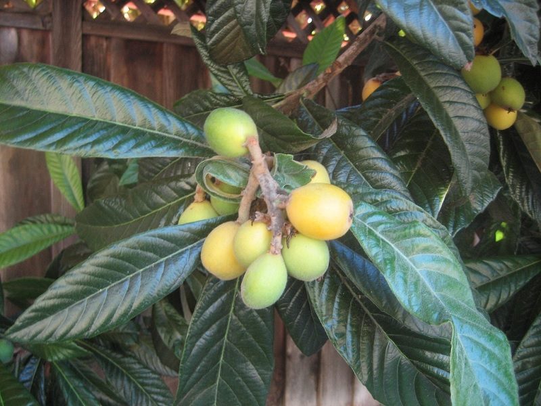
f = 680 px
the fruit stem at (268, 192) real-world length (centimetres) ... 8
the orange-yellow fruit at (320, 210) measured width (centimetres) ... 3
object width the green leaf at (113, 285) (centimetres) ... 5
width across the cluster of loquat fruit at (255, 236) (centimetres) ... 12
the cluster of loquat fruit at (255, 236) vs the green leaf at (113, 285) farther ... green leaf
